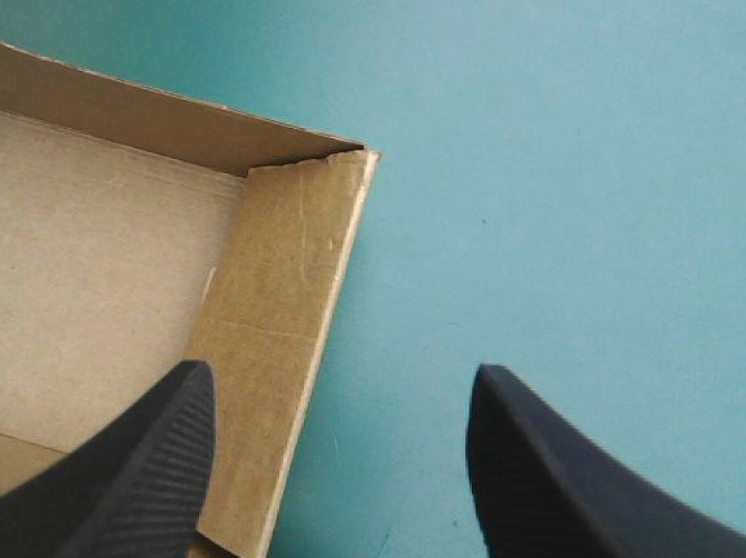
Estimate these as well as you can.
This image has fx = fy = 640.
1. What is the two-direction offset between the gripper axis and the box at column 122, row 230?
12.8 cm to the left / 5.6 cm down
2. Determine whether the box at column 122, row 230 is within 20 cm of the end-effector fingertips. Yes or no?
no
